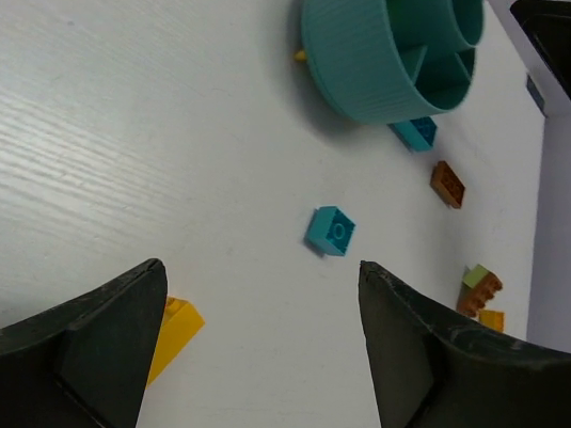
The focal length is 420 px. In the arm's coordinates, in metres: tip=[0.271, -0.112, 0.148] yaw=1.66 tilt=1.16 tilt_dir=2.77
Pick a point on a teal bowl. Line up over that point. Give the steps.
Teal bowl: pixel (408, 8)
Spot straight below the gripper: (105, 264)
Offset right in the image ≈ 0.174 m
Offset up in the image ≈ 0.187 m
Image right, in the arm's axes = (cos(yaw), sin(yaw)) = (cos(1.66), sin(1.66)) = (-0.089, 0.996)
Image up, in the arm's axes = (-sin(yaw), cos(yaw)) = (-0.996, -0.089)
Move = offset right × image right + offset up × image up = 0.174 × (-0.089, 0.996) + 0.187 × (-0.996, -0.089) = (-0.202, 0.157) m
Goal = tip + move = (0.271, -0.112) + (-0.202, 0.157) = (0.069, 0.045) m
Length of the move = √((-0.202)² + 0.157²) = 0.256 m
Lined up before moving (within 0.02 m)? 0.256 ≥ 0.02, so no
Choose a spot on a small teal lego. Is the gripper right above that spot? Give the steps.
Small teal lego: pixel (330, 232)
Spot straight below the gripper: (105, 264)
Offset right in the image ≈ 0.179 m
Offset up in the image ≈ 0.025 m
Image right, in the arm's axes = (cos(yaw), sin(yaw)) = (cos(1.66), sin(1.66)) = (-0.089, 0.996)
Image up, in the arm's axes = (-sin(yaw), cos(yaw)) = (-0.996, -0.089)
Move = offset right × image right + offset up × image up = 0.179 × (-0.089, 0.996) + 0.025 × (-0.996, -0.089) = (-0.041, 0.176) m
Goal = tip + move = (0.271, -0.112) + (-0.041, 0.176) = (0.230, 0.064) m
Length of the move = √((-0.041)² + 0.176²) = 0.181 m
Lined up (within 0.02 m)? 0.181 ≥ 0.02, so no
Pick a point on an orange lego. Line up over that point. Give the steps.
Orange lego: pixel (446, 184)
Spot straight below the gripper: (105, 264)
Offset right in the image ≈ 0.399 m
Offset up in the image ≈ 0.092 m
Image right, in the arm's axes = (cos(yaw), sin(yaw)) = (cos(1.66), sin(1.66)) = (-0.089, 0.996)
Image up, in the arm's axes = (-sin(yaw), cos(yaw)) = (-0.996, -0.089)
Move = offset right × image right + offset up × image up = 0.399 × (-0.089, 0.996) + 0.092 × (-0.996, -0.089) = (-0.127, 0.389) m
Goal = tip + move = (0.271, -0.112) + (-0.127, 0.389) = (0.144, 0.277) m
Length of the move = √((-0.127)² + 0.389²) = 0.409 m
Lined up before moving (within 0.02 m)? 0.409 ≥ 0.02, so no
